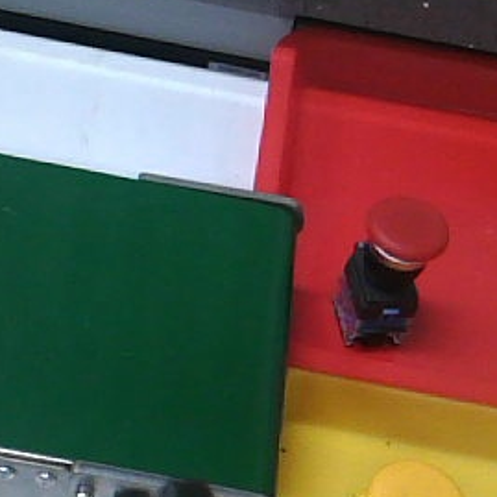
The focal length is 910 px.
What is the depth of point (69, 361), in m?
0.365
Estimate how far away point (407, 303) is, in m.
0.435
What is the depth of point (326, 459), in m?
0.427
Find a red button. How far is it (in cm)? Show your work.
Location: (409, 228)
Edge pixels: (370, 230), (448, 230)
Span in the image = 448 − 370 = 78 px
True span ≈ 3.5 cm
Depth = focal length × true span ÷ span in the image = 910 × 3.5 ÷ 78 = 40.8 cm
